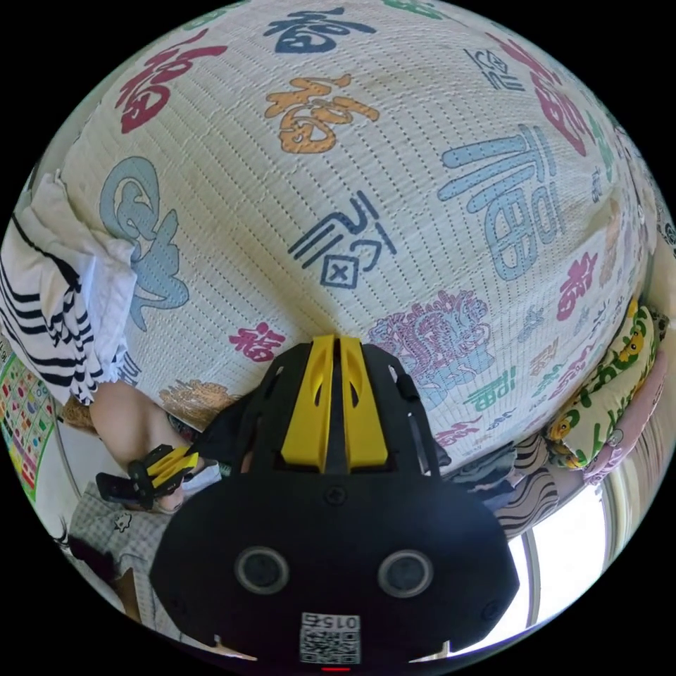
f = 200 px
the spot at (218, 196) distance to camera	9.7 cm
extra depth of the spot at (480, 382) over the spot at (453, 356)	4.0 cm
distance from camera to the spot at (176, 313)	14.5 cm
